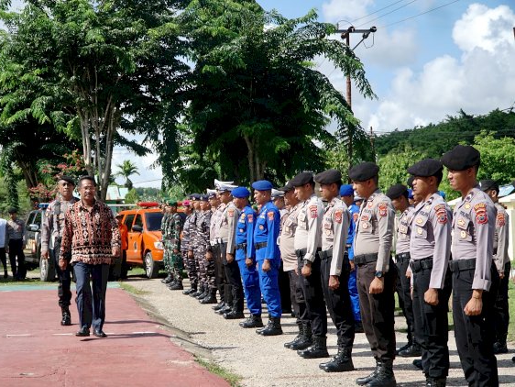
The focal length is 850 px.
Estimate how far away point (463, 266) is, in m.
6.270
